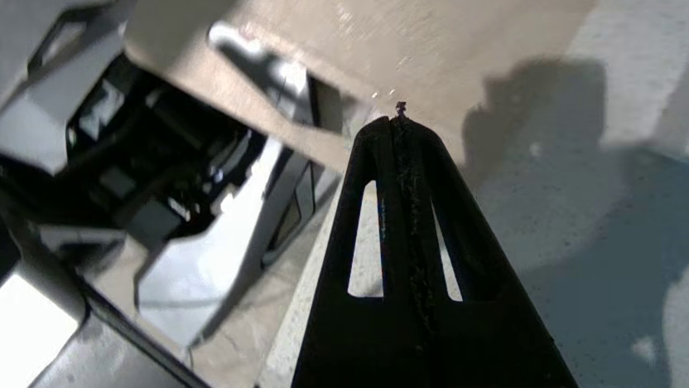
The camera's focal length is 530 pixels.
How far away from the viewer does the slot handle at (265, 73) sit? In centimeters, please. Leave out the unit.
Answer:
34.2
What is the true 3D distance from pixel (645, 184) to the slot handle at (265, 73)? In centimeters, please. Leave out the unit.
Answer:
25.7
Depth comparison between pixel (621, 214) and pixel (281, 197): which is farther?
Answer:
pixel (281, 197)
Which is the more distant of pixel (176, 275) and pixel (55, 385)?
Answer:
pixel (176, 275)
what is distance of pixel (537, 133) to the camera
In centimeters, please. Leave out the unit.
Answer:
33.9
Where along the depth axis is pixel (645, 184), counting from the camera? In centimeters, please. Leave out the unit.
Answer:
34.0
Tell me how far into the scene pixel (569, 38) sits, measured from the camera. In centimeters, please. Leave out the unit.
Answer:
32.0
